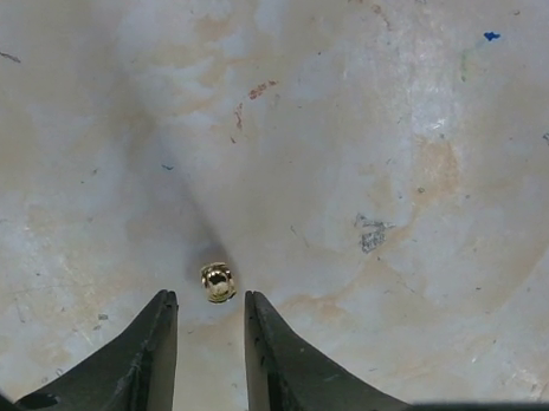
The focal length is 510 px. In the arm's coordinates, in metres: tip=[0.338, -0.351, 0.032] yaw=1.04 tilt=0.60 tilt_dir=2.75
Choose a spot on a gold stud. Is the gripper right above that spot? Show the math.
Gold stud: pixel (217, 274)
Going straight down, the gripper lands at: (214, 286)
Error right in the picture ≈ 0.001 m
Error up in the picture ≈ 0.004 m
Picture right, in the arm's axes = (cos(yaw), sin(yaw)) = (cos(1.04), sin(1.04)) = (0.506, 0.862)
Picture up, in the arm's axes = (-sin(yaw), cos(yaw)) = (-0.862, 0.506)
Move = error right × picture right + error up × picture up = 0.001 × (0.506, 0.862) + 0.004 × (-0.862, 0.506) = (-0.003, 0.003) m
New position = tip + move = (0.338, -0.351) + (-0.003, 0.003) = (0.335, -0.348) m
Distance to move = √((-0.003)² + 0.003²) = 0.004 m
Lined up (within 0.02 m)? 0.004 < 0.02, so yes
